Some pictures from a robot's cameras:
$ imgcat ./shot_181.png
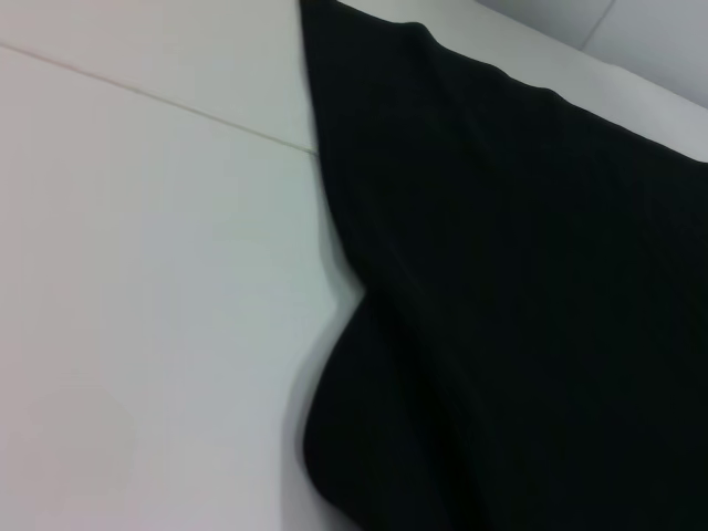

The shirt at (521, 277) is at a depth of 0.383 metres.
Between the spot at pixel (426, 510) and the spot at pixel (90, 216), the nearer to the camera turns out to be the spot at pixel (426, 510).
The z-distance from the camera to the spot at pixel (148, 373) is 0.226 metres.
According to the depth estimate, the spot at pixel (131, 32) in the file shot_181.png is 0.399 metres from the camera.
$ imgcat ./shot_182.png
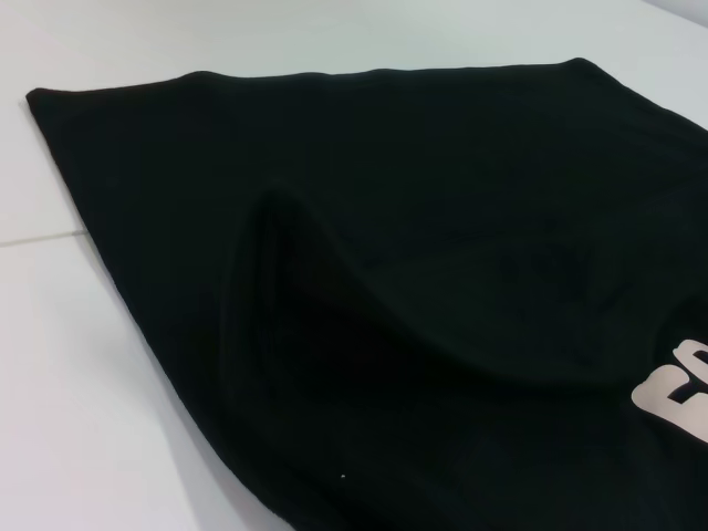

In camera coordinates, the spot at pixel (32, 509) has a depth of 0.224 metres.
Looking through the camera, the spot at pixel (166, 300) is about 0.311 metres away.
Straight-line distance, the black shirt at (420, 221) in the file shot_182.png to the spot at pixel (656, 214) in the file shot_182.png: 0.172 metres.
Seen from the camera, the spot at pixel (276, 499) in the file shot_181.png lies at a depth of 0.212 metres.
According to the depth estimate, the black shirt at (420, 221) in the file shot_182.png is 0.408 metres from the camera.
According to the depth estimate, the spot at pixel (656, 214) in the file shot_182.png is 0.459 metres from the camera.
